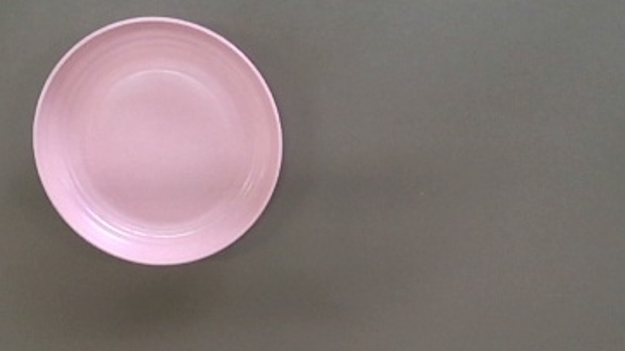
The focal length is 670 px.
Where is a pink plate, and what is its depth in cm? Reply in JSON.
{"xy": [157, 131], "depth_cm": 55.1}
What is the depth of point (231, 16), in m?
0.524
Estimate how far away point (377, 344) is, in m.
0.606
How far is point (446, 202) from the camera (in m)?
0.564
